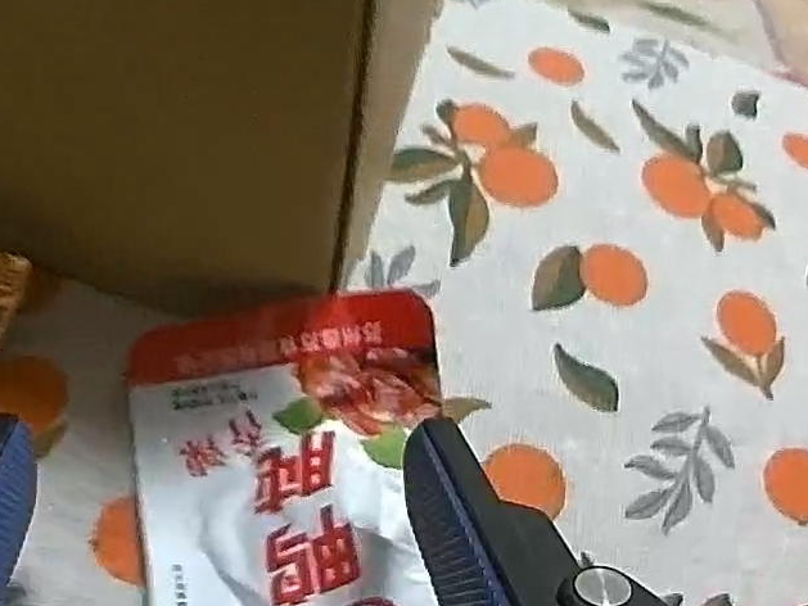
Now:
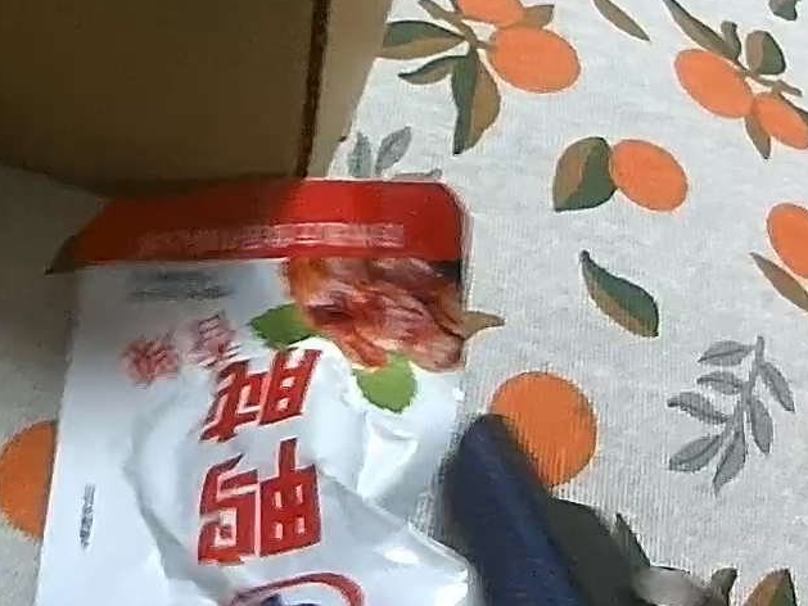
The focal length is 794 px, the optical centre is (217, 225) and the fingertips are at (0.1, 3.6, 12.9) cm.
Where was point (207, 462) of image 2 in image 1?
[265, 530]
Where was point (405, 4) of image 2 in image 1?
[409, 132]
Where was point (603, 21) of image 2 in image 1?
[579, 136]
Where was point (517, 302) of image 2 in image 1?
[501, 388]
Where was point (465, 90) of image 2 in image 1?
[460, 209]
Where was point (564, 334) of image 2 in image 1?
[539, 413]
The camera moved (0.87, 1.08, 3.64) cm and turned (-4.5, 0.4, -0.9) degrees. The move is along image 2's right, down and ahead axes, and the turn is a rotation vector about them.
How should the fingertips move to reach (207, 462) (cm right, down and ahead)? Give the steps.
Match in image 1: (265, 530)
Lens distortion: too large to triangulate
Estimated depth ≈ 11.2 cm
Right of the camera = (x − centre x) × depth / focal length = (207 − 217) × 11.2 / 794 = -0.1 cm
Down from the camera = (y − centre y) × depth / focal length = (462 − 225) × 11.2 / 794 = 3.3 cm
From the fingertips = (right, down, depth) − fingertips = (-0.1, 3.3, 11.2) − (0.1, 3.6, 12.9) = (-0.2, -0.3, -1.7) cm
Is that point where the fingertips would close? yes
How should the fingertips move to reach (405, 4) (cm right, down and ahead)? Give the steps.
Match in image 1: (409, 132)
Lens distortion: too large to triangulate
Estimated depth ≈ 19.2 cm
Right of the camera ≈ 4.8 cm
Down from the camera ≈ -5.6 cm
From the fingertips = (right, down, depth) − fingertips = (4.8, -5.6, 19.2) − (0.1, 3.6, 12.9) = (4.7, -9.2, 6.3) cm
Is that point where the fingertips would close? no
